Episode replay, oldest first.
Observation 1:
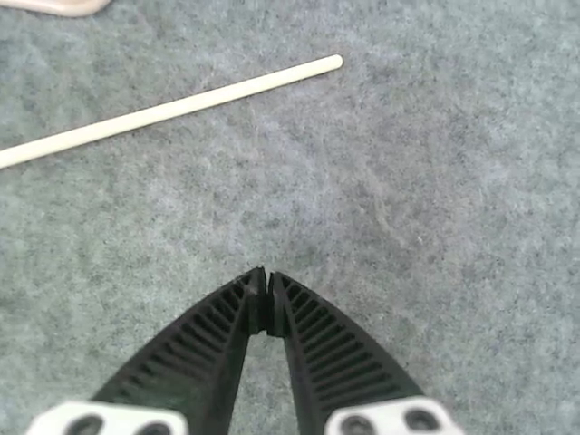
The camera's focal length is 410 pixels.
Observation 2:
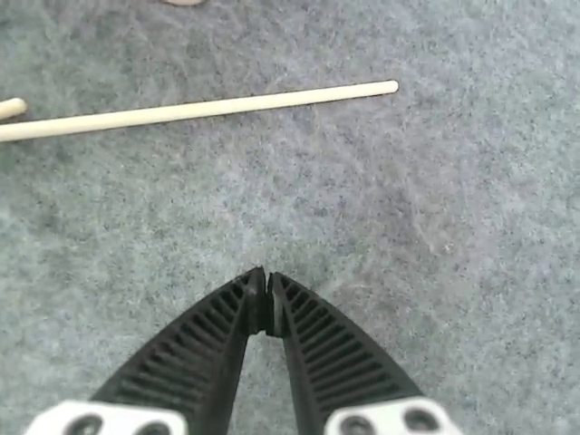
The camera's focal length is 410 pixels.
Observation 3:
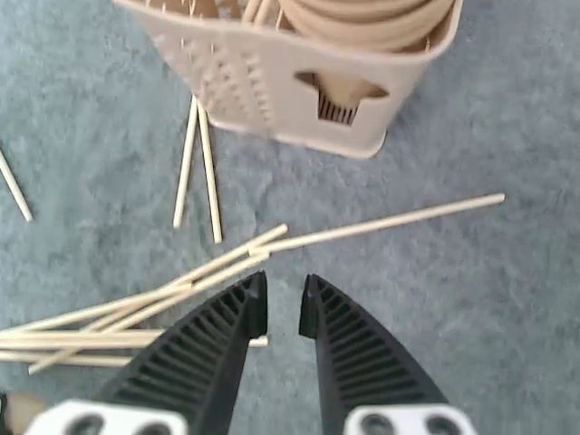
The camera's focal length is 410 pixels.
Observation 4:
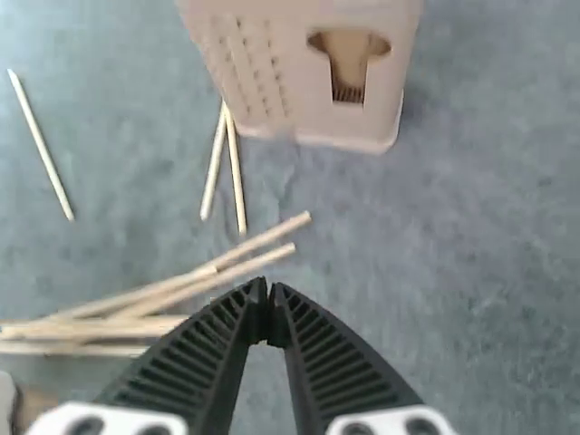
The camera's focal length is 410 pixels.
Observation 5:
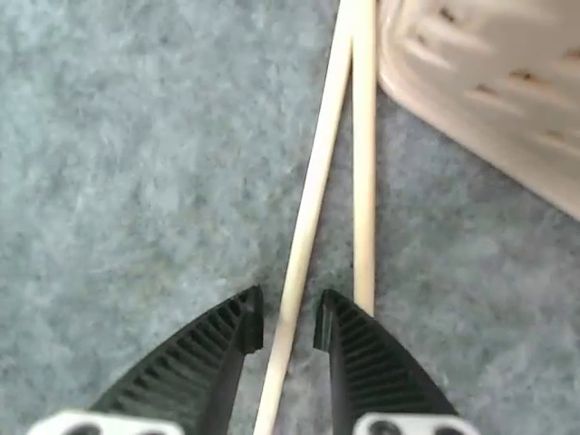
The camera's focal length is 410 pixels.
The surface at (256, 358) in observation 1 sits 15.3cm from the camera.
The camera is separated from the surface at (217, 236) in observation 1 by 15.8cm.
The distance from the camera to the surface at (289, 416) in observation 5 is 14.6cm.
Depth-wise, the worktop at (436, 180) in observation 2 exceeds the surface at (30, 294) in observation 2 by 5.6cm.
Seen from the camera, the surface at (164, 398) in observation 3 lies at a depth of 8.2cm.
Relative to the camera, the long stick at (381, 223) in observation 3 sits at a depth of 31.3cm.
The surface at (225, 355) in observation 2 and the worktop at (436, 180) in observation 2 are 14.3cm apart.
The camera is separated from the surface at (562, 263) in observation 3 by 30.4cm.
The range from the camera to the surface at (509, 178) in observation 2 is 21.2cm.
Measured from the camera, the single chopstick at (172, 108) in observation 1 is 16.2cm away.
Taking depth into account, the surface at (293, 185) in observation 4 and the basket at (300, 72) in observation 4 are 9.0cm apart.
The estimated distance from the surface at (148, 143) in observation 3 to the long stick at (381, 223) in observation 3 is 19.4cm.
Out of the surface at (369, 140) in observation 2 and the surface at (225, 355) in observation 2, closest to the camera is the surface at (225, 355) in observation 2.
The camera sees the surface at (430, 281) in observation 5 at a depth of 13.0cm.
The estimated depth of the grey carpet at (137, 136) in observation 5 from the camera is 13.3cm.
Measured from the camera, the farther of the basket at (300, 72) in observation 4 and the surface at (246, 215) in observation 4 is the surface at (246, 215) in observation 4.
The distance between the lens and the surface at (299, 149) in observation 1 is 17.0cm.
